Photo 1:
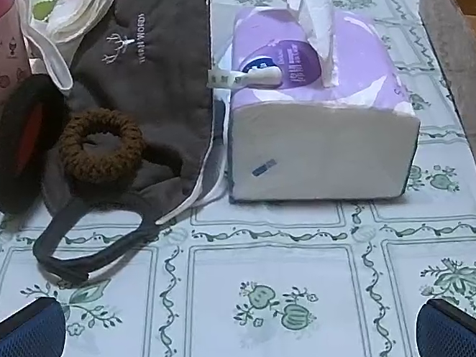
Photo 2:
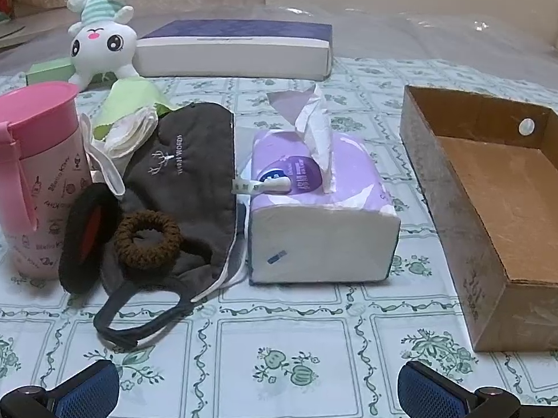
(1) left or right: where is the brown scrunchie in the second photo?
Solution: left
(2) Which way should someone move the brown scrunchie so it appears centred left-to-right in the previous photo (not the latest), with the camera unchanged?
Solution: right
